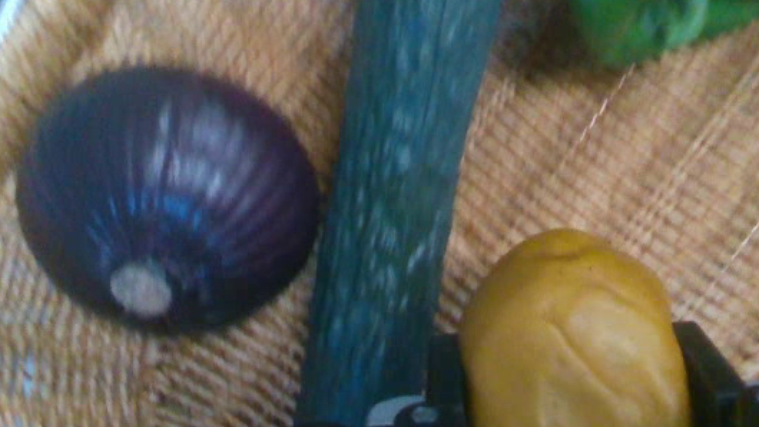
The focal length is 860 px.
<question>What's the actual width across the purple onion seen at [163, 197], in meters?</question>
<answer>approximately 0.077 meters</answer>
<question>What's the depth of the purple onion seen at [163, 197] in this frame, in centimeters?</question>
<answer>approximately 21.2 centimeters</answer>
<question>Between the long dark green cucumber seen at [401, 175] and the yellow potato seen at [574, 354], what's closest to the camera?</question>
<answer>the yellow potato</answer>
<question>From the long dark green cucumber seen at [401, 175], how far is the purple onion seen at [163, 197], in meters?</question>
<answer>approximately 0.059 meters</answer>
